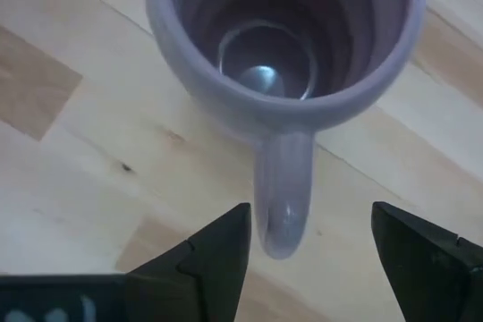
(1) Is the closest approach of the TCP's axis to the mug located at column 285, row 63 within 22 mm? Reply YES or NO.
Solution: NO
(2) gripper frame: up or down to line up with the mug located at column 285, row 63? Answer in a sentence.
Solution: In the tool frame, pointing straight at the mug located at column 285, row 63 requires the gripper to move up.
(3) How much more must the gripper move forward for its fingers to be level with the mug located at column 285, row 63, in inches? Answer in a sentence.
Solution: Along the gripper's pointing direction, the mug located at column 285, row 63 lies ahead of the fingertips by 3.9 in.
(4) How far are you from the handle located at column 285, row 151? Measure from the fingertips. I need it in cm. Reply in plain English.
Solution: Straight-line range from the fingertips to the handle located at column 285, row 151: 3.1 cm.
